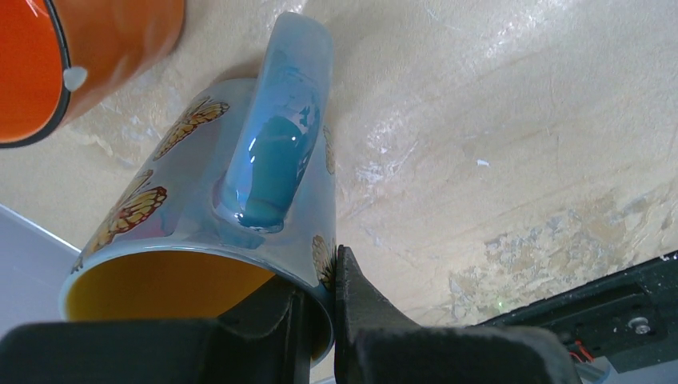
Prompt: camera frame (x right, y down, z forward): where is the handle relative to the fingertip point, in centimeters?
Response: (-0.7, -4.3, -6.4)

